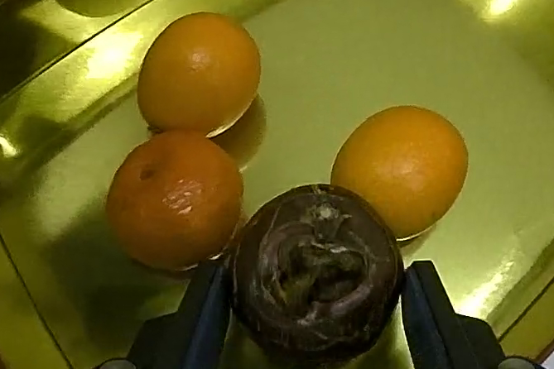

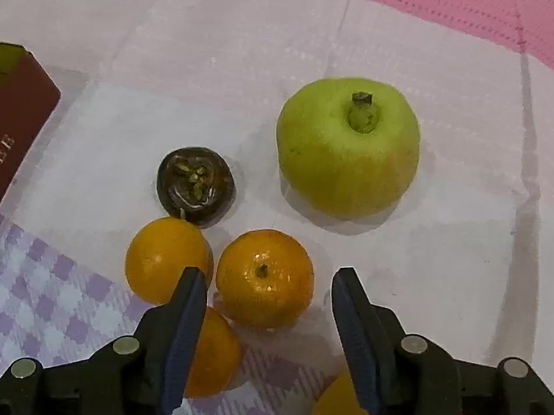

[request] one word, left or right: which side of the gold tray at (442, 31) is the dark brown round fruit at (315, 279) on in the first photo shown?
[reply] left
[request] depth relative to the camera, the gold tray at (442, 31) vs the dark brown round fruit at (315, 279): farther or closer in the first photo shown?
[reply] farther
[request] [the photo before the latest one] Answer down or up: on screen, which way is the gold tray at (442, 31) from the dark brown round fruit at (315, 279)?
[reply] up
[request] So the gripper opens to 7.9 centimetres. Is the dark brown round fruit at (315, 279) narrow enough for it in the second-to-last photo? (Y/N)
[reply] Y
